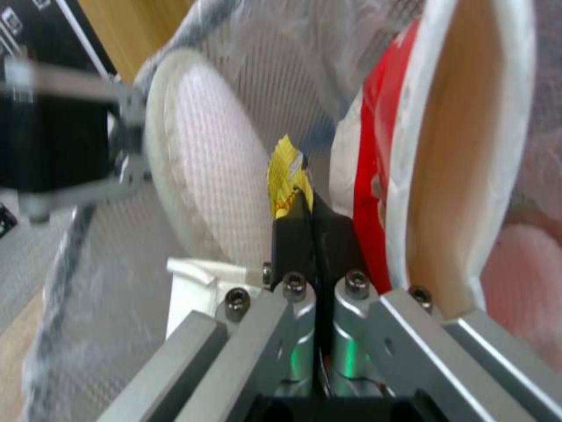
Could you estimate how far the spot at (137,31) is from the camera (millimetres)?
484 millimetres
